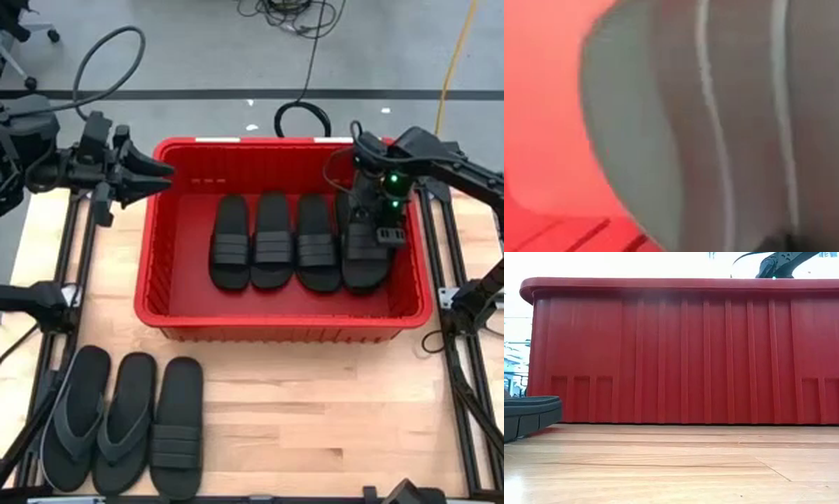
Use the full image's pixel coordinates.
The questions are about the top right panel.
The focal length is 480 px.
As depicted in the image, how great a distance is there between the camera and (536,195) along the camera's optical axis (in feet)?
0.911

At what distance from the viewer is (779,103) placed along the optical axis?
0.307 ft

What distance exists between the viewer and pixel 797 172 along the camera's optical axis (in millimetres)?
93

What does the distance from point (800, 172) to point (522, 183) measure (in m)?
0.218

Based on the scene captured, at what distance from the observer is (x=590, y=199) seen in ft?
0.863

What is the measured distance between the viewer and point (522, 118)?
27.3cm

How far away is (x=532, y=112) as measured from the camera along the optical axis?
26.9 centimetres

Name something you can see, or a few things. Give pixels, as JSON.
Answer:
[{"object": "ribbed band strap", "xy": [765, 126]}]

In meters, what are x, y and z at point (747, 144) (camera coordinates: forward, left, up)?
(0.108, -0.018, -0.004)

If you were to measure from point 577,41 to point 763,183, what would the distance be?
0.543 ft

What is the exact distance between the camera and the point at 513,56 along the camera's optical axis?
0.266m

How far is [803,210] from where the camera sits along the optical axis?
0.304ft

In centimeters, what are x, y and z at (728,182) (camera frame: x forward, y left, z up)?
(12.1, -1.5, -1.4)
